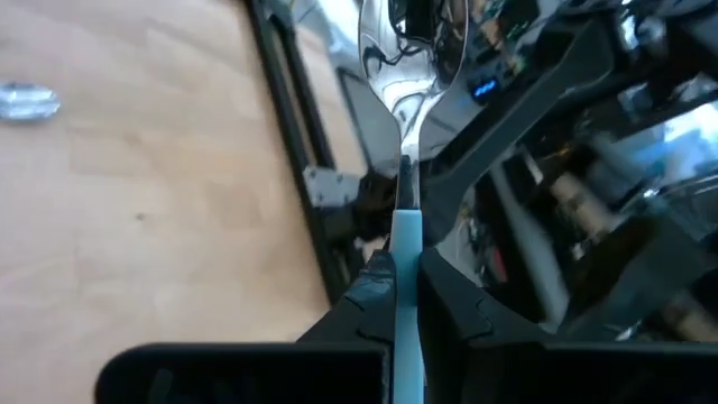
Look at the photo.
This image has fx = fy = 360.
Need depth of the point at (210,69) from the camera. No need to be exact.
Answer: About 42 cm
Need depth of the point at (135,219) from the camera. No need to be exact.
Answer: About 29 cm
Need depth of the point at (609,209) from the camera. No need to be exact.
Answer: About 17 cm
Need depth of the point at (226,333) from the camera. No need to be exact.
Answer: About 31 cm
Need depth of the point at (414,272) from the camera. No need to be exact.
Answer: About 9 cm
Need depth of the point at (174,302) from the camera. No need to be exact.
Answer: About 29 cm
